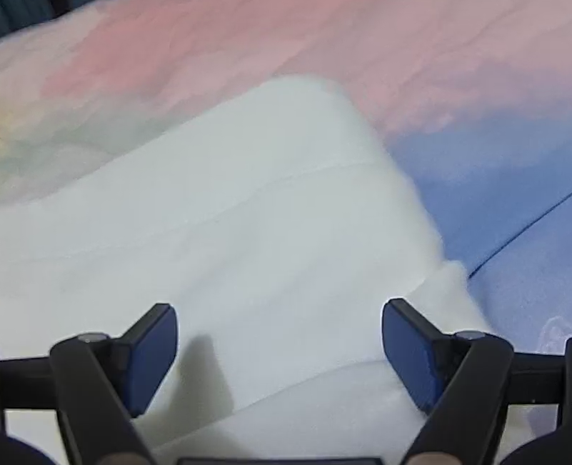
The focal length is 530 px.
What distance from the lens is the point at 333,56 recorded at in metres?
0.392

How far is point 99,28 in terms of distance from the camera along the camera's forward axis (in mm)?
547

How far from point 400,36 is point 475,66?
7.6 cm

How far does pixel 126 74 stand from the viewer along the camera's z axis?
18.81 inches

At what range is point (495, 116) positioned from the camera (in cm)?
29.1

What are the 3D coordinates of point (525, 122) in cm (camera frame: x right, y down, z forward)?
(13.9, -6.1, 28.1)

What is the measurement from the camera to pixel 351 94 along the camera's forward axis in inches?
13.89

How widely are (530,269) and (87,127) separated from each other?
371 millimetres

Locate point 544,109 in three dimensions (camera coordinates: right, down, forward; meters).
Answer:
(0.155, -0.071, 0.285)

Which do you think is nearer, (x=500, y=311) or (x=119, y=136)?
(x=500, y=311)

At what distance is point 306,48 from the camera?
1.367ft

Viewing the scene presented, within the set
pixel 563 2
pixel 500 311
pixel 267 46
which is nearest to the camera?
pixel 500 311

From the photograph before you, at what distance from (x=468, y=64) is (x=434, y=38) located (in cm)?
4.5

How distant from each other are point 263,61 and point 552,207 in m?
0.275

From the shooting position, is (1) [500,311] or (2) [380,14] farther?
(2) [380,14]

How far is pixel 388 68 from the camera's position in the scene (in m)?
0.359

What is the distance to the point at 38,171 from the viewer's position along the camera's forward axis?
403mm

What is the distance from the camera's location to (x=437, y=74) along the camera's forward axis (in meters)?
0.335

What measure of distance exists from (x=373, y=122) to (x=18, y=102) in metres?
0.379

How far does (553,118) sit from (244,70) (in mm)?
252

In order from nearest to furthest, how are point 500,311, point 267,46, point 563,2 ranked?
1. point 500,311
2. point 563,2
3. point 267,46

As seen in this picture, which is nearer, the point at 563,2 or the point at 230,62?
the point at 563,2

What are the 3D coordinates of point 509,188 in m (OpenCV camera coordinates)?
(0.111, -0.020, 0.247)
